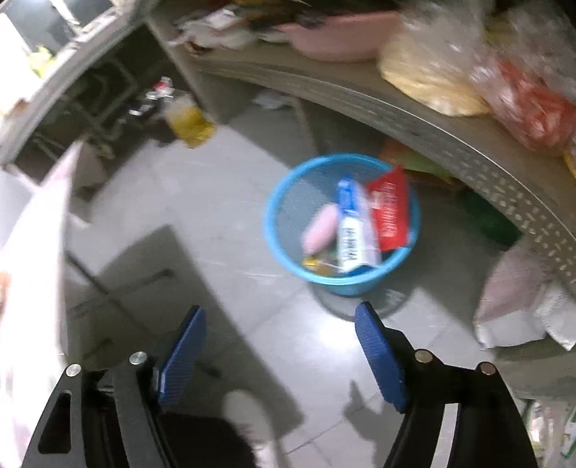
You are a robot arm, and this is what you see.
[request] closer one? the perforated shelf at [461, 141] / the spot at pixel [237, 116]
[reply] the perforated shelf at [461, 141]
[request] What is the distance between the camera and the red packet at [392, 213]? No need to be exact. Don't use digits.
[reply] thirty-six centimetres
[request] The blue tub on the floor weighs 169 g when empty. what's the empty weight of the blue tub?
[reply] The blue tub weighs 169 g empty.
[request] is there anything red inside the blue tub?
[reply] yes, a red packet
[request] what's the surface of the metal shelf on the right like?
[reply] dotted with small holes
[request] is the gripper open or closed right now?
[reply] It's open, with a wide gap between the fingers.
